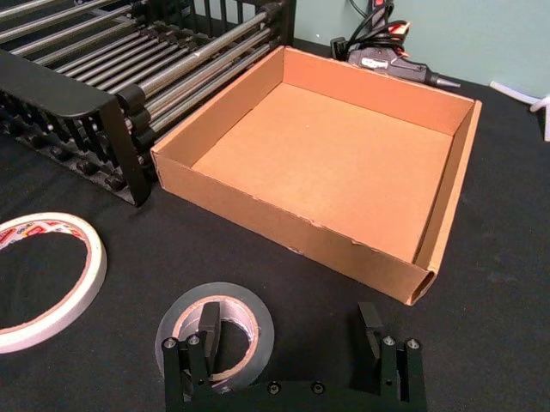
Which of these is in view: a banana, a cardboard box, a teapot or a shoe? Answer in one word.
Box
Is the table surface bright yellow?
No, the table surface is black.
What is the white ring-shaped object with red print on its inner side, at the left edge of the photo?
It is a roll of white tape.
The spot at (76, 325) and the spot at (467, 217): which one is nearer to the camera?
The spot at (76, 325)
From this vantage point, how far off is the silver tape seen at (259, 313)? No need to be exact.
19 cm
